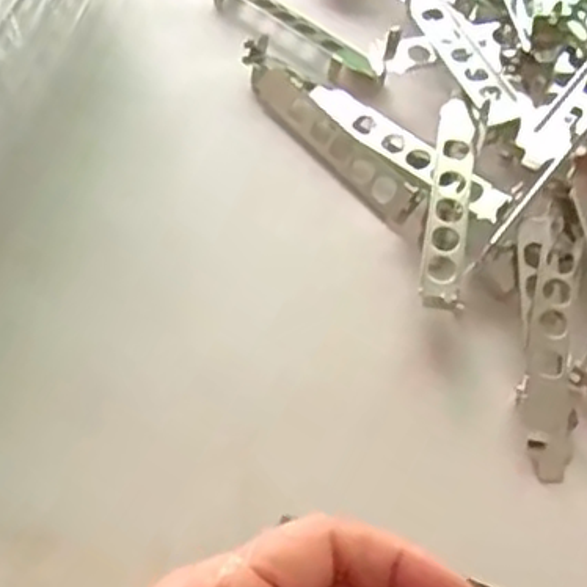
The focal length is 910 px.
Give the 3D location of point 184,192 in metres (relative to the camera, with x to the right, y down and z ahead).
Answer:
(-0.056, -0.052, 0.478)

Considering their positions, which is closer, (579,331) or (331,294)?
(579,331)

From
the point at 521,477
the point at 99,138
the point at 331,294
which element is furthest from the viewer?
the point at 99,138

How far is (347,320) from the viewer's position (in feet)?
1.342

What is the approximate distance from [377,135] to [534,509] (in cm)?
19.5

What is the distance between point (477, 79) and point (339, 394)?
174 mm

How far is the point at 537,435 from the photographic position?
0.365 meters

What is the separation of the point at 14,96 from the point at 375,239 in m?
0.183

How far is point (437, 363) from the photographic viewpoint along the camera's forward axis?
0.390 metres

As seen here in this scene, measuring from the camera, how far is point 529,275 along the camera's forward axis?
0.391 metres

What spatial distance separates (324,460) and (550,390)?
0.323ft

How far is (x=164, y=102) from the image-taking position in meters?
0.502

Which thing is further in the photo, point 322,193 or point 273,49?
point 273,49

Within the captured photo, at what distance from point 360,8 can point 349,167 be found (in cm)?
10.9

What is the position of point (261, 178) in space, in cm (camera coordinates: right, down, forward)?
(-1.6, -5.9, 46.7)

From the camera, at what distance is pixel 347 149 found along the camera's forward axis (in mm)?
447

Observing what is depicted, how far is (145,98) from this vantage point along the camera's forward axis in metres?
0.500

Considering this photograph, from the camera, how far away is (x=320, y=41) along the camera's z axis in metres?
0.492

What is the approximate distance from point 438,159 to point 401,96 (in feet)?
0.172

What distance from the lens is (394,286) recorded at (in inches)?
16.24

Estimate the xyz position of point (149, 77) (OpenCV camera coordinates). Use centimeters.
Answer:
(-7.8, -11.7, 50.6)

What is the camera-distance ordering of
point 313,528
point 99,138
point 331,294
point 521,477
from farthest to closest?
point 99,138, point 331,294, point 521,477, point 313,528

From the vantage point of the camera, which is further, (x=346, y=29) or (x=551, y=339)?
(x=346, y=29)
